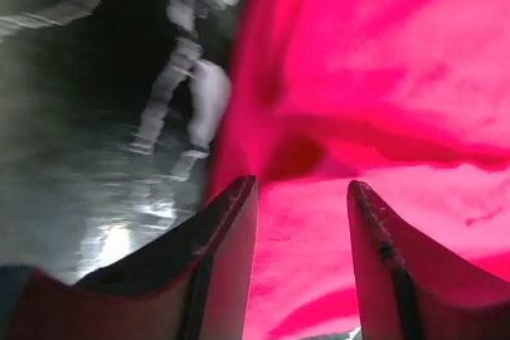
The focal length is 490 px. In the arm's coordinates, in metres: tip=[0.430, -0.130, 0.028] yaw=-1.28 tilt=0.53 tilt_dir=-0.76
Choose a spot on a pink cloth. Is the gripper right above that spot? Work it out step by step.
Pink cloth: pixel (475, 35)
Going straight down, the gripper lands at: (288, 171)
Error right in the image ~ 0.068 m
Error up in the image ~ 0.033 m
Image right, in the arm's axes = (cos(yaw), sin(yaw)) = (cos(-1.28), sin(-1.28)) = (0.287, -0.958)
Image up, in the arm's axes = (-sin(yaw), cos(yaw)) = (0.958, 0.287)
Move = error right * image right + error up * image up = 0.068 * (0.287, -0.958) + 0.033 * (0.958, 0.287) = (0.051, -0.056) m
Goal = tip + move = (0.430, -0.130) + (0.051, -0.056) = (0.481, -0.186) m
Length of the move = sqrt(0.051**2 + (-0.056)**2) = 0.076 m
Lined up (within 0.02 m)? 0.076 >= 0.02, so no
